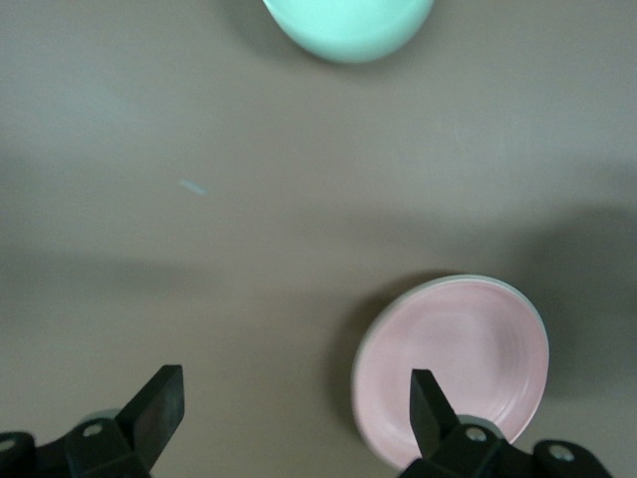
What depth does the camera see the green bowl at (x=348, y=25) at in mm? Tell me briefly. About 303 mm from the camera.
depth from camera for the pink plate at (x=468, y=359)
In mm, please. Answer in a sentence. The camera is 377 mm from the pink plate at (x=468, y=359).
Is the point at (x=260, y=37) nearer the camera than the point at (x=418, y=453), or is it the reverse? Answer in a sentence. The point at (x=260, y=37) is in front.
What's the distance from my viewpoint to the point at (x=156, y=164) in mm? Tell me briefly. Somewhere near 324 mm.
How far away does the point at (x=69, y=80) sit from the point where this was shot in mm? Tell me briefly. Estimated at 304 mm.
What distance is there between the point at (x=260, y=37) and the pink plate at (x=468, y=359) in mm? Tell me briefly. Approximately 349 mm.
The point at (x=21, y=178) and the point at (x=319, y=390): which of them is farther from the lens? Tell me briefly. The point at (x=319, y=390).
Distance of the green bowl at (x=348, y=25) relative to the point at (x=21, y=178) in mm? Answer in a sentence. My estimate is 293 mm.
